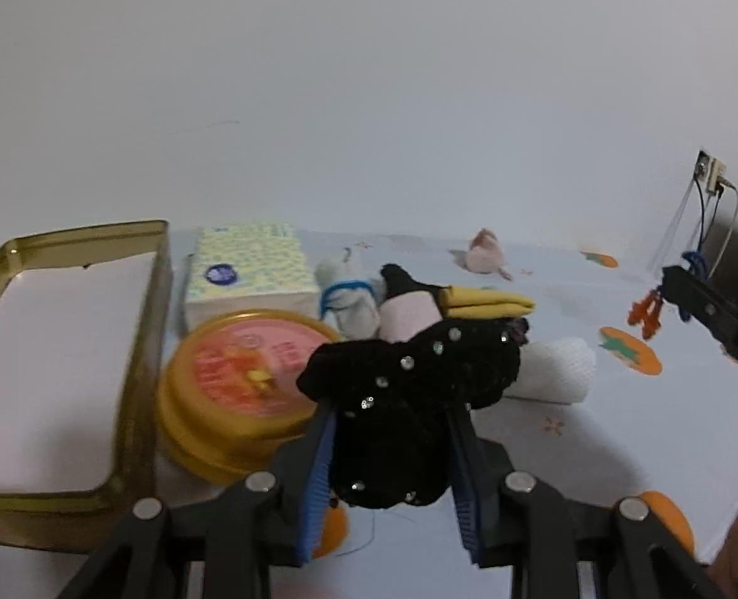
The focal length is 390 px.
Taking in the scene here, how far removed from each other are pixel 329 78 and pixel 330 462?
44.0 cm

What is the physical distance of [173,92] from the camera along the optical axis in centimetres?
37.0

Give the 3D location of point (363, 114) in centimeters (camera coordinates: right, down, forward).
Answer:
(-1.0, -23.2, 45.0)

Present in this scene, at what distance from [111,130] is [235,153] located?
6.69 inches

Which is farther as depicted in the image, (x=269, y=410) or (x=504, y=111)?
(x=504, y=111)

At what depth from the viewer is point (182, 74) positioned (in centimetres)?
36.0

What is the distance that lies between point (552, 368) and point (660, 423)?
143 millimetres

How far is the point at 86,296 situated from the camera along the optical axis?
29.1cm

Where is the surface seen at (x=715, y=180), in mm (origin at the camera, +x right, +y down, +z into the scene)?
(845, -310, 637)

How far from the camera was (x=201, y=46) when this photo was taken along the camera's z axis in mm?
347

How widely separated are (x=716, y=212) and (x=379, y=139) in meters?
0.935

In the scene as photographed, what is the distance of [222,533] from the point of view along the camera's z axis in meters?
0.061

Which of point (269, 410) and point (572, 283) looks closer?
point (269, 410)

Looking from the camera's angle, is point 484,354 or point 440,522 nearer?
point 484,354

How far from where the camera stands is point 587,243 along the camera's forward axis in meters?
0.663

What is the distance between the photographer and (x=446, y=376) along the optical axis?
0.365 ft

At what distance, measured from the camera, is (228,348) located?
0.642 ft

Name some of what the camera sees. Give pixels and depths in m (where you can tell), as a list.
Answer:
- round orange tin [239, 380]: 0.177 m
- blue cord [351, 283]
- open gold tin [26, 361]
- tissue pack [249, 275]: 0.269 m
